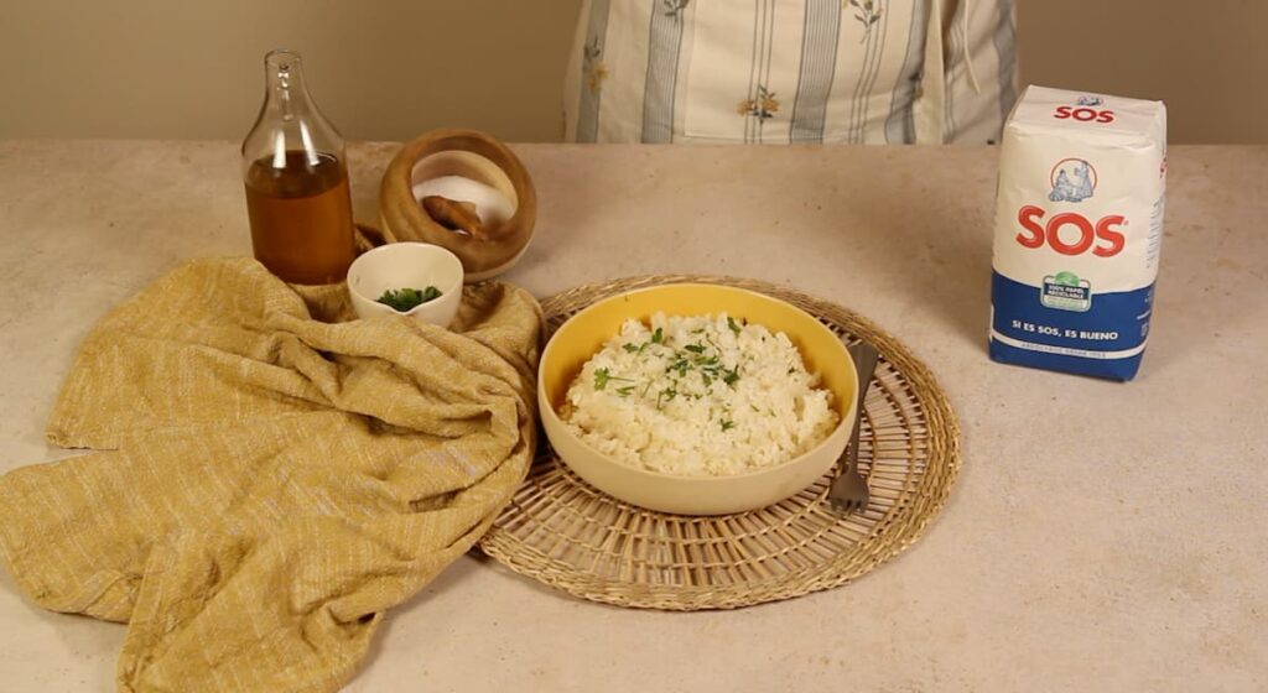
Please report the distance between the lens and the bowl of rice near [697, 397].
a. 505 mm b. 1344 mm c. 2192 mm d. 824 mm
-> b
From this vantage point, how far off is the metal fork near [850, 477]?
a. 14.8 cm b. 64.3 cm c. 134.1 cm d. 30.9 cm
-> c
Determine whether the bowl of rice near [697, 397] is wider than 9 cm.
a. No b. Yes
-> b
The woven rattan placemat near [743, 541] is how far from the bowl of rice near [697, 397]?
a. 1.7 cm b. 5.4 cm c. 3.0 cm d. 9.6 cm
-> d
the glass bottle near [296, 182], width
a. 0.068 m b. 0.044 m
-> a
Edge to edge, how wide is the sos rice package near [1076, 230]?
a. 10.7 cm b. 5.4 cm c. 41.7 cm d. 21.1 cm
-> a
